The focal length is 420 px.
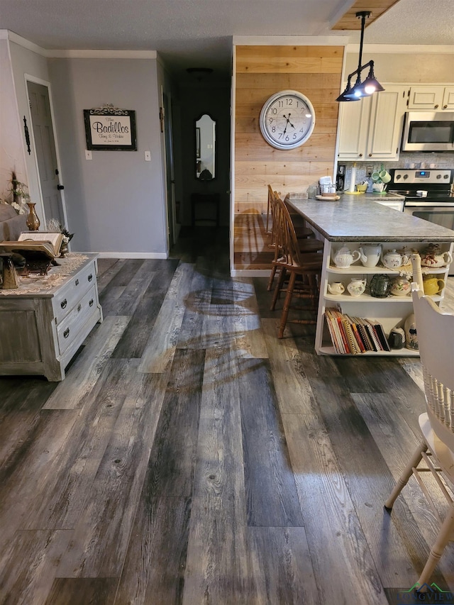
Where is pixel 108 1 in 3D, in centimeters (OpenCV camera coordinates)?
(-87, -222, 312)

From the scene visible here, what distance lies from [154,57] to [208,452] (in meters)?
4.50

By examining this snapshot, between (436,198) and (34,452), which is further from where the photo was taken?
(436,198)

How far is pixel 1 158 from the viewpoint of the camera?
4246 mm

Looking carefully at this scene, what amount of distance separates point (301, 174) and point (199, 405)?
305 cm

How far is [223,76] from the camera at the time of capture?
650 cm

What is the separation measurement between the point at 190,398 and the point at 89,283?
4.21 feet

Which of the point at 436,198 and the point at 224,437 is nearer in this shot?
the point at 224,437

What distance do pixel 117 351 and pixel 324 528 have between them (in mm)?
1885

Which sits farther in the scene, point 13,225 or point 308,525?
point 13,225

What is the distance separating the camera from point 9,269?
2.51 metres

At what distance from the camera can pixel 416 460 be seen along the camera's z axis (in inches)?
62.7

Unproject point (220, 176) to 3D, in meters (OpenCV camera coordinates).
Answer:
(-0.12, -2.33, 7.87)

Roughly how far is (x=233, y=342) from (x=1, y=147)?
10.2ft

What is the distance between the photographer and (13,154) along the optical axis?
4238 mm

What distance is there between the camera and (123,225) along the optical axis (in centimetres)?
545

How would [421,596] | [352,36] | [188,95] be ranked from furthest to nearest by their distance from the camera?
[188,95], [352,36], [421,596]

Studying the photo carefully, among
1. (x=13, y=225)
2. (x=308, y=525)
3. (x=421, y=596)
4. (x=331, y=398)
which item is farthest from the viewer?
(x=13, y=225)

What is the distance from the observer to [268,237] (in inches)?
188

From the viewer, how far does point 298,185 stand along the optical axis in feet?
15.0

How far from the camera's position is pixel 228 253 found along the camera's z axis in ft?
19.4

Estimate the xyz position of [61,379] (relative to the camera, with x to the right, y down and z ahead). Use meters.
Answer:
(-1.03, 0.48, 2.64)

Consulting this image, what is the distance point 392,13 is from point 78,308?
3364 millimetres
